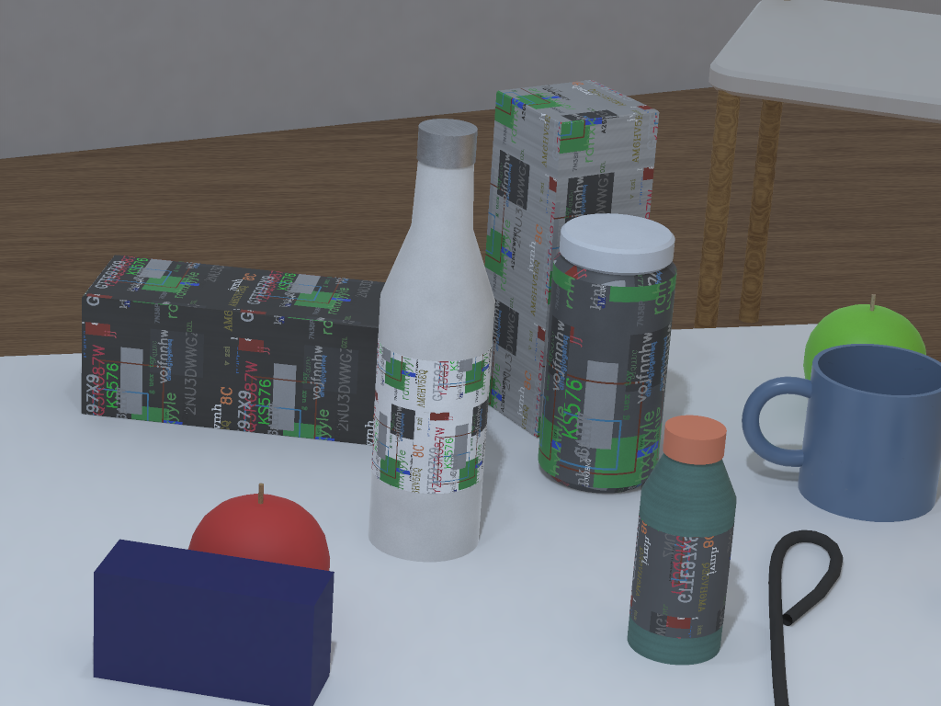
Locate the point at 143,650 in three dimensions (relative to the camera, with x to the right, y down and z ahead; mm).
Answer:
(-154, 141, 1201)

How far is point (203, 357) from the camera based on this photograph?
147.3cm

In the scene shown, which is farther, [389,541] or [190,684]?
[389,541]

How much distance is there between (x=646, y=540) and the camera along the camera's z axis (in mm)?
1245

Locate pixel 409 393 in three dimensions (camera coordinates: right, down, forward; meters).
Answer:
(-0.032, 0.021, 1.313)

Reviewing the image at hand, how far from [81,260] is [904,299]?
46.56 inches

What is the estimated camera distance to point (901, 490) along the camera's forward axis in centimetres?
142.2

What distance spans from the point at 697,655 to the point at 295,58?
3.039 meters

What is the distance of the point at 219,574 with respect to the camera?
1197mm

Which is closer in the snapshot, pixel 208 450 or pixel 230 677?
pixel 230 677

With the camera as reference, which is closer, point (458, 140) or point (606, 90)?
point (458, 140)

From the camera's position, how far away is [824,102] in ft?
9.857

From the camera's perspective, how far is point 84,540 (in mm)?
1346

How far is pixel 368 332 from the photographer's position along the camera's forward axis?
4.773 feet

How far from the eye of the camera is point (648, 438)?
4.699 ft

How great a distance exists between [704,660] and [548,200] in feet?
1.036

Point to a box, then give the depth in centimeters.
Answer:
(232, 348), 146.9 centimeters

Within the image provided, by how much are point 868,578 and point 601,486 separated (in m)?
0.163
